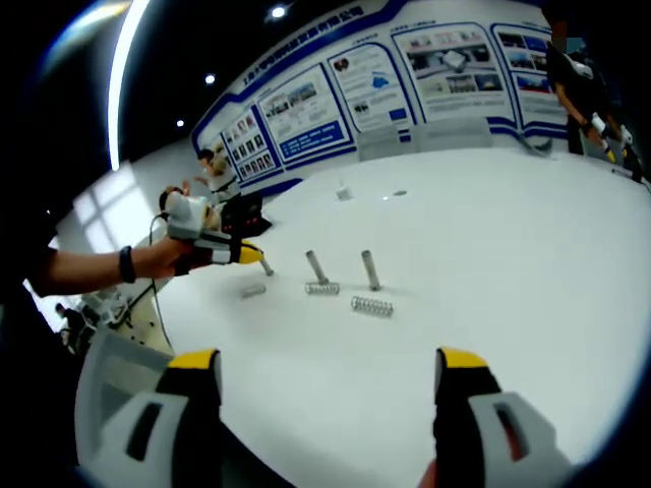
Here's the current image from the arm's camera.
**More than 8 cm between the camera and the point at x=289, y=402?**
Yes

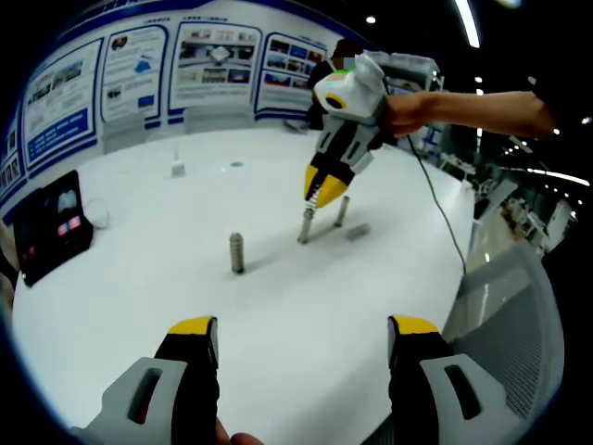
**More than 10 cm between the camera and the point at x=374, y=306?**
Yes

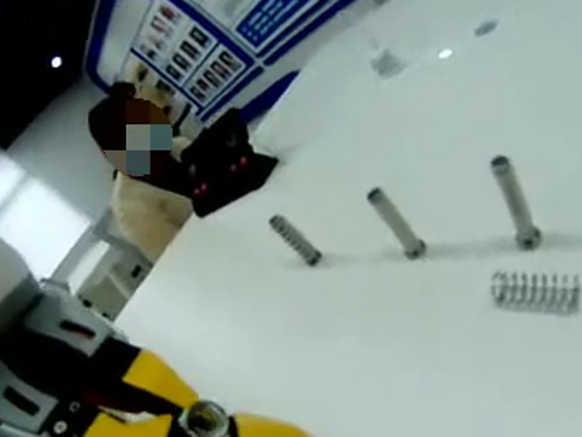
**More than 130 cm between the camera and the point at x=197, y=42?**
Yes

